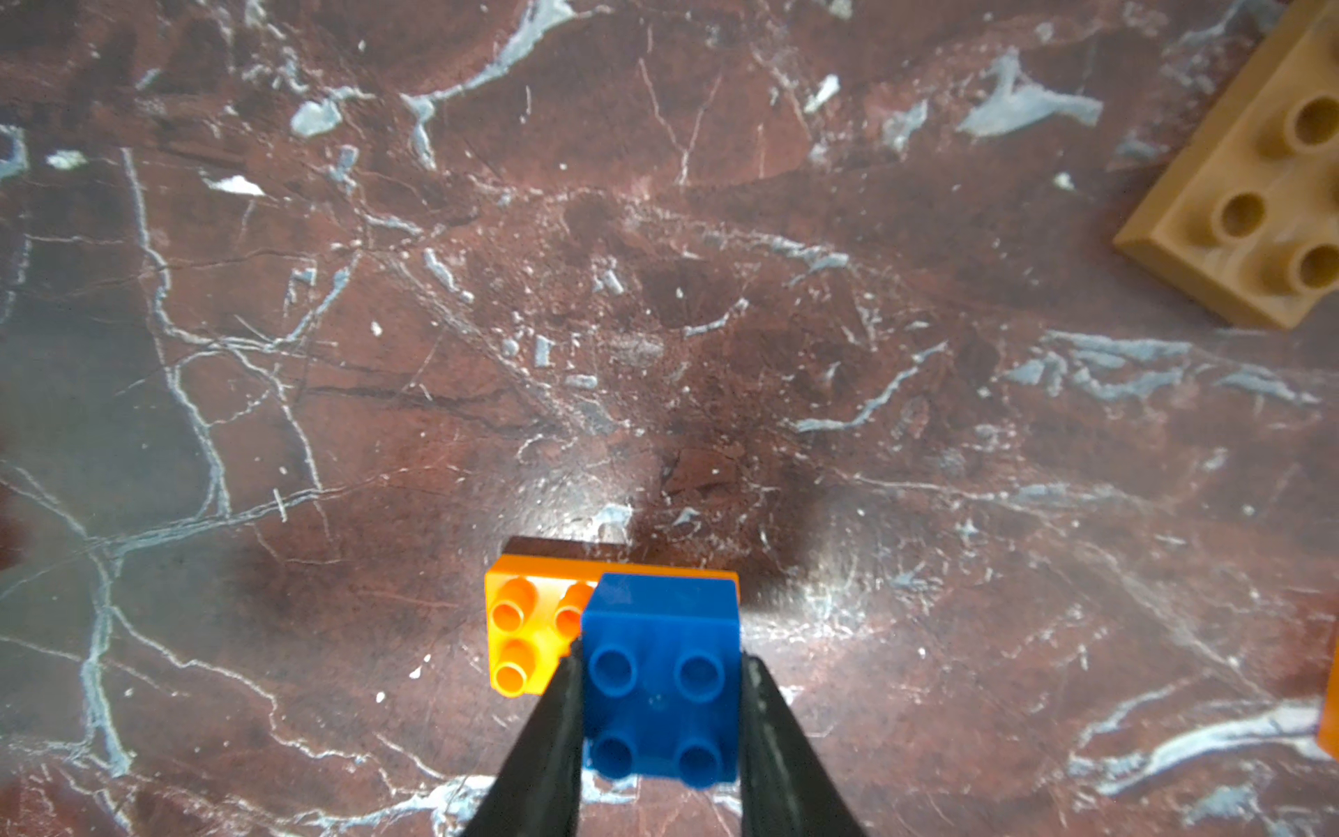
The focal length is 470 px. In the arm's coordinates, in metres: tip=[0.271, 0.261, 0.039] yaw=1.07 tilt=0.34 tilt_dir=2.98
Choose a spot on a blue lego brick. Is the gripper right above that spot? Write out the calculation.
Blue lego brick: pixel (657, 626)
Where the gripper would land: (661, 679)
Offset right in the image ≈ 0.000 m
Offset up in the image ≈ 0.011 m
Image right, in the arm's axes = (cos(yaw), sin(yaw)) = (cos(1.07), sin(1.07)) = (0.480, 0.877)
Image up, in the arm's axes = (-sin(yaw), cos(yaw)) = (-0.877, 0.480)
Move = offset right × image right + offset up × image up = 0.000 × (0.480, 0.877) + 0.011 × (-0.877, 0.480) = (-0.010, 0.005) m
Target = tip + move = (0.271, 0.261) + (-0.010, 0.005) = (0.261, 0.266) m
Length of the move = √((-0.010)² + 0.005²) = 0.011 m
Lined up (within 0.02 m)? 0.011 < 0.02, so yes
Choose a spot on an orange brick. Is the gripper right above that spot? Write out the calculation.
Orange brick: pixel (537, 591)
Where the gripper would land: (661, 679)
Offset right in the image ≈ -0.033 m
Offset up in the image ≈ 0.005 m
Image right, in the arm's axes = (cos(yaw), sin(yaw)) = (cos(1.07), sin(1.07)) = (0.480, 0.877)
Image up, in the arm's axes = (-sin(yaw), cos(yaw)) = (-0.877, 0.480)
Move = offset right × image right + offset up × image up = -0.033 × (0.480, 0.877) + 0.005 × (-0.877, 0.480) = (-0.020, -0.027) m
Target = tip + move = (0.271, 0.261) + (-0.020, -0.027) = (0.251, 0.234) m
Length of the move = √((-0.020)² + (-0.027)²) = 0.034 m
Lined up (within 0.02 m)? 0.034 ≥ 0.02, so no
